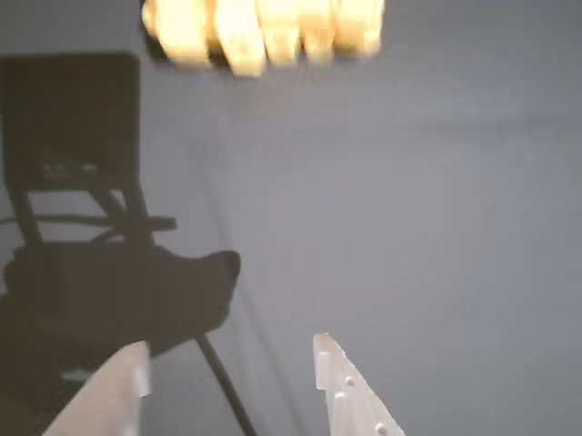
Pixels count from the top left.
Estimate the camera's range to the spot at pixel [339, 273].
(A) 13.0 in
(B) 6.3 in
(B) 6.3 in
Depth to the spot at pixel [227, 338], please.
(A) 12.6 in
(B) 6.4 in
(B) 6.4 in
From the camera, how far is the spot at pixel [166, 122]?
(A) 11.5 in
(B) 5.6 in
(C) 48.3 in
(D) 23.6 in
(B) 5.6 in
